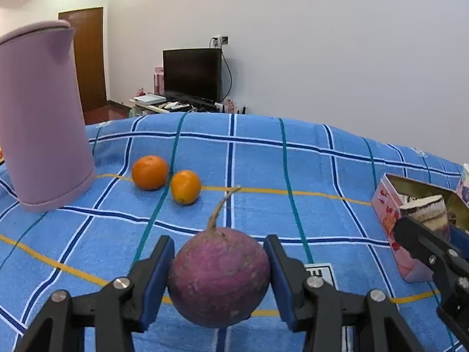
Operator: Consider two claims. First: the orange @ (151, 169) is farther from the lens than the round purple radish. Second: the round purple radish is farther from the lens than the orange @ (151, 169). Which one is wrong, the second claim or the first claim? Format: JSON
Robot: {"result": "the second claim"}
Operator: Which way, left or right, would the round purple radish travel in the picture if someone kicked it straight away from the tall lilac canister? Format: JSON
Robot: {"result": "right"}
Operator: Would denying that the tall lilac canister is to the left of the orange @ (151, 169) be a mistake? Format: JSON
Robot: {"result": "yes"}
Operator: If a printer prints this photo starting from its bottom edge, which of the orange @ (151, 169) or the round purple radish gets printed first? Format: JSON
Robot: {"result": "the round purple radish"}
